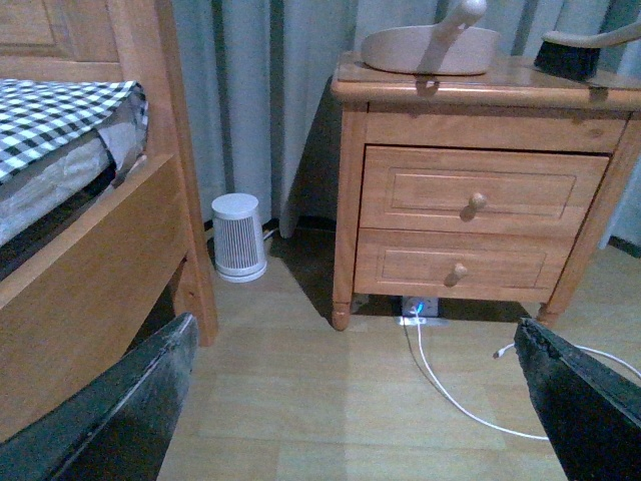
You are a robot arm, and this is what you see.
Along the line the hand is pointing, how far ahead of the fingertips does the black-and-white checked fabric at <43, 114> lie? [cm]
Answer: About 31.9 cm.
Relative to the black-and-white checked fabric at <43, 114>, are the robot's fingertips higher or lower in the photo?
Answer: The robot's fingertips are lower in the photo.
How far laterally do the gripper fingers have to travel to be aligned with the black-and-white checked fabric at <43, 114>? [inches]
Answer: Roughly 10.9 in left.
